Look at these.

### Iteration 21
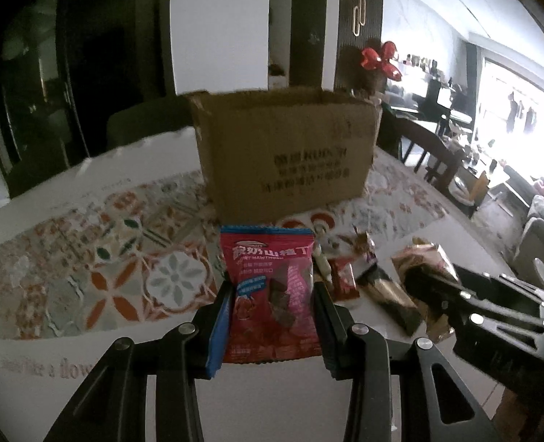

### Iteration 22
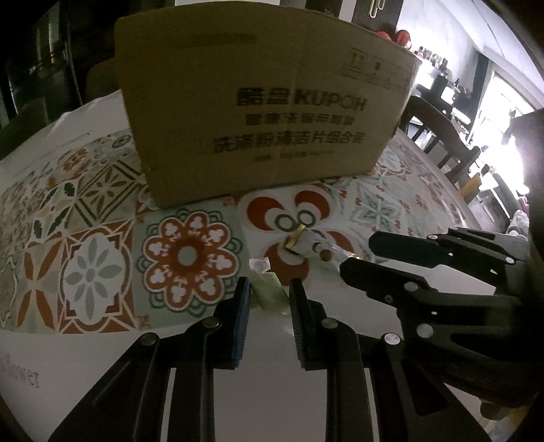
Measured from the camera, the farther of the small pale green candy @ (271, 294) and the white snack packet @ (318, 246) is the white snack packet.
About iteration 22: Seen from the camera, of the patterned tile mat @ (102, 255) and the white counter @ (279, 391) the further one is the patterned tile mat.
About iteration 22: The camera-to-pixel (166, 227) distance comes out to 15.6 cm.
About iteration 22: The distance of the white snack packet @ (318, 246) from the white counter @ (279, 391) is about 10.5 cm.
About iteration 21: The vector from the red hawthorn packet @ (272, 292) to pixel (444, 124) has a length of 420.5 cm.
